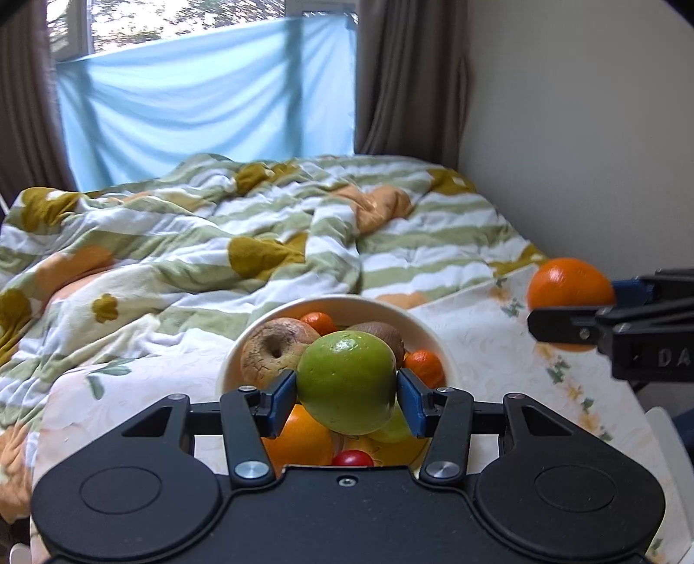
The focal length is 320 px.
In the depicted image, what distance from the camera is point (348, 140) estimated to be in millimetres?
1362

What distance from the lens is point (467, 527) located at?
44 mm

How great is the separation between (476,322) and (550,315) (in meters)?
0.213

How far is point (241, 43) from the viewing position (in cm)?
91.6

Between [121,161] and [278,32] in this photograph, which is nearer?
[278,32]

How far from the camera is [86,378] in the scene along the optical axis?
0.260m

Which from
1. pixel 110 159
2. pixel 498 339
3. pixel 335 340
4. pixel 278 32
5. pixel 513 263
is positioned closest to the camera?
pixel 335 340

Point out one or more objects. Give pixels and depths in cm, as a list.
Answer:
- floral cloth (489, 347): 31.5 cm
- white bowl (428, 331): 28.4 cm
- brownish apple (275, 349): 23.4 cm
- wall (584, 129): 59.8 cm
- rumpled green-striped duvet (208, 243): 65.4 cm
- green apple (347, 379): 12.7 cm

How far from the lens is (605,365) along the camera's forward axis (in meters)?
0.282

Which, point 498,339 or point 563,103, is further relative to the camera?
point 563,103

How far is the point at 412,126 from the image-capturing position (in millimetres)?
1205

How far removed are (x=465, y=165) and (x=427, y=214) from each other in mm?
550

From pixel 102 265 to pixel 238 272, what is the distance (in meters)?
0.385

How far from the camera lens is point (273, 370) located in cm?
21.7

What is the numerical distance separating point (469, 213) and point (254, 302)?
628mm

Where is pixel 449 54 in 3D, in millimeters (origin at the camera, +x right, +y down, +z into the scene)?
(401, -980, 952)

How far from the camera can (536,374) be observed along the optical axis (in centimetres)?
29.0

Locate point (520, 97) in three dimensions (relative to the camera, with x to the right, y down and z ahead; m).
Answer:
(0.561, -0.666, 0.783)
